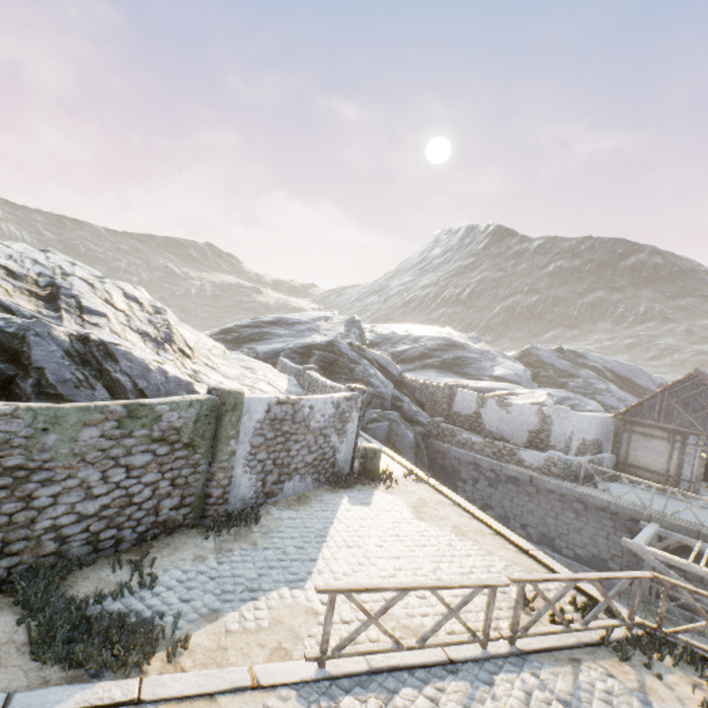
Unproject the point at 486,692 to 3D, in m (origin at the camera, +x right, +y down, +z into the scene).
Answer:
(1.95, 5.02, 6.58)

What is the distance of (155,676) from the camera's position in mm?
5691

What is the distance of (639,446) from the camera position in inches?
900

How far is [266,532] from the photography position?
10.3m

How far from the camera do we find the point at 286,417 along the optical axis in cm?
1204

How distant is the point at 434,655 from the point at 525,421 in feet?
54.8

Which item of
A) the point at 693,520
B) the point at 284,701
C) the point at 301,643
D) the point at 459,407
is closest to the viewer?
the point at 284,701

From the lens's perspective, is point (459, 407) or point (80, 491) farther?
point (459, 407)

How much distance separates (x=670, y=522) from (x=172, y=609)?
17900mm

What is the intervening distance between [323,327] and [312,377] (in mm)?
13292

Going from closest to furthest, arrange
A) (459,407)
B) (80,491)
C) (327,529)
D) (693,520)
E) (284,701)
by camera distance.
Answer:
(284,701) < (80,491) < (327,529) < (693,520) < (459,407)

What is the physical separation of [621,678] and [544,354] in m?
38.1

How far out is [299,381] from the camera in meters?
21.4

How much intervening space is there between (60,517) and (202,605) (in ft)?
9.55

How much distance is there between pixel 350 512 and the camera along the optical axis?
1235cm

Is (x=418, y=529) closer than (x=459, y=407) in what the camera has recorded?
Yes

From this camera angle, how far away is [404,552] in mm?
10494

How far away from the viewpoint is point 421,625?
784 centimetres

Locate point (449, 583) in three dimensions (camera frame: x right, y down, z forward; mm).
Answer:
(1523, 3695, 7073)

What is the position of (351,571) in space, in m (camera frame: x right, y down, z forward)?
(-0.06, 4.60, 9.22)

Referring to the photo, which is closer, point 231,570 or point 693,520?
point 231,570

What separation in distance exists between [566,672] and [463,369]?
28.9 metres

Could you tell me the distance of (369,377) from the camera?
24.7 metres
